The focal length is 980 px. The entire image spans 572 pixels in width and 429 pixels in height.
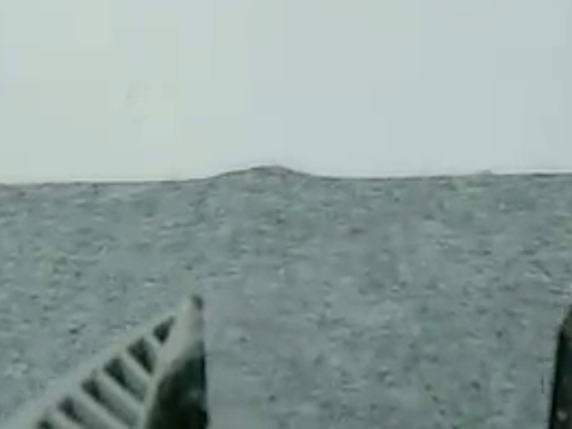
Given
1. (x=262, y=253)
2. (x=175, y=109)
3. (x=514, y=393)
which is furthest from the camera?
(x=175, y=109)

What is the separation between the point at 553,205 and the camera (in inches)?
17.21

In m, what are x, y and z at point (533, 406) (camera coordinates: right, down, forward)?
(0.081, 0.062, 0.324)

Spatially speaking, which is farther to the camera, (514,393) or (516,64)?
(516,64)

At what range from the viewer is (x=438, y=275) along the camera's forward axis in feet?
1.295

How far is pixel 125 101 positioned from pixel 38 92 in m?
0.042

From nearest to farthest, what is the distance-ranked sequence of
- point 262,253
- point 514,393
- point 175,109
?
point 514,393
point 262,253
point 175,109

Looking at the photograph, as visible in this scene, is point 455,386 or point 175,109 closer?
point 455,386

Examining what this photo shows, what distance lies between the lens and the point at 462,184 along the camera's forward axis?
459 millimetres

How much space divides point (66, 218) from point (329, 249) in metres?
0.128

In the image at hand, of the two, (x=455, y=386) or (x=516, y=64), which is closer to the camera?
(x=455, y=386)

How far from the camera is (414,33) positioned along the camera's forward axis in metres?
0.431

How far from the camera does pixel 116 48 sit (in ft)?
1.478

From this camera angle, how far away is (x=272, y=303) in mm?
386

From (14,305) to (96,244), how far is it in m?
0.051

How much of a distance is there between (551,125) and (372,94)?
0.083 metres

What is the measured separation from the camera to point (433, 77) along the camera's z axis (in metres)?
0.441

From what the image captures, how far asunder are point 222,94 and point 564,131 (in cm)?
15.9

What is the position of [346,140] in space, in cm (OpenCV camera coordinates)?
(2.9, -3.5, 46.3)

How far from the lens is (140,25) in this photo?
44.3 cm

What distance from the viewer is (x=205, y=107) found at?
462mm

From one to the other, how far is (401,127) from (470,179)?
0.042 metres

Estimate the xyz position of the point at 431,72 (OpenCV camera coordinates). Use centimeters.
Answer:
(6.6, -6.4, 44.0)
